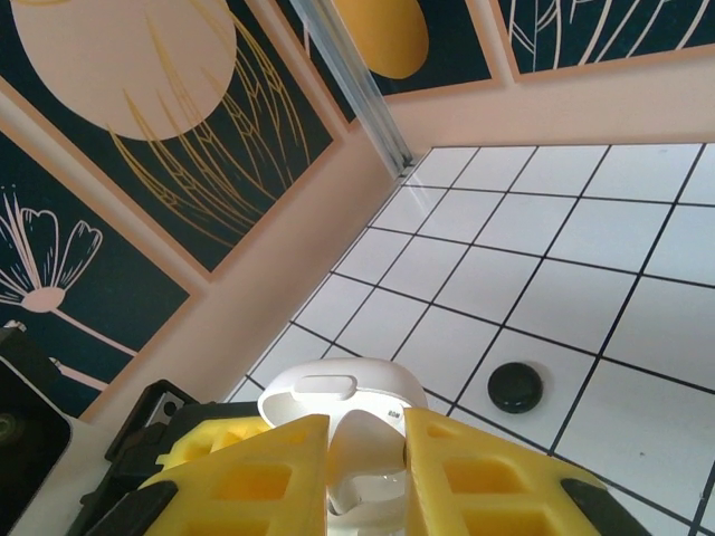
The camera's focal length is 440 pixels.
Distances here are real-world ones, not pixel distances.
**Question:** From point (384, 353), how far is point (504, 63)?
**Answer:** 16.2 in

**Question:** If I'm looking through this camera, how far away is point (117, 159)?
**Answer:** 21.6 in

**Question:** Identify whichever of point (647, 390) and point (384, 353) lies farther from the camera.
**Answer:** Point (384, 353)

